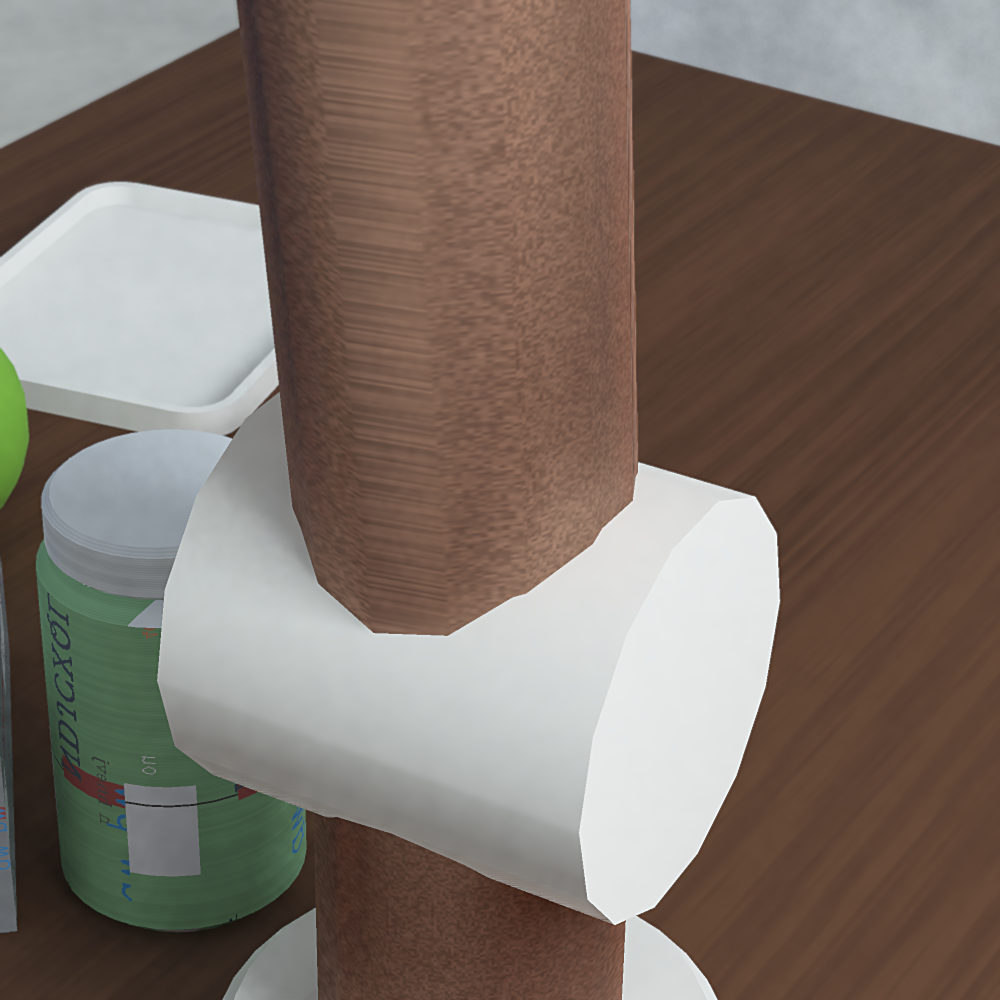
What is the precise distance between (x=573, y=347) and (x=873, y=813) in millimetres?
298

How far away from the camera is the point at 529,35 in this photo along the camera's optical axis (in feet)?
1.557

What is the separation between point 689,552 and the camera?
55.2cm

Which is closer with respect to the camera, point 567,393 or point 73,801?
point 567,393

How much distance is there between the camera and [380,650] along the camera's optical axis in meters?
0.553

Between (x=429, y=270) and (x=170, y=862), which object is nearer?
(x=429, y=270)

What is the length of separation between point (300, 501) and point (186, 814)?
0.170m

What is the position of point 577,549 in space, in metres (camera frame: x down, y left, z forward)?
(0.010, -0.015, 0.546)

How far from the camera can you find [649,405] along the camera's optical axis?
971mm

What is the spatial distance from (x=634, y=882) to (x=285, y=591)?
0.306 ft

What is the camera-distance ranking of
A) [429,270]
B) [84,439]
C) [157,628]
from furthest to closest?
1. [84,439]
2. [157,628]
3. [429,270]

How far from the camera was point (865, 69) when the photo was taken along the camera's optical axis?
133.1 centimetres

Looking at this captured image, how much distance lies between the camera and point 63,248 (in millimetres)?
1060

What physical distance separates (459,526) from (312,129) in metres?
0.086

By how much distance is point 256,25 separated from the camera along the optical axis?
1.600 feet

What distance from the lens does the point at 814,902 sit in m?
0.745

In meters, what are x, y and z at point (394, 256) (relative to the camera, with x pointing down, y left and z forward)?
(-0.043, 0.019, 0.497)
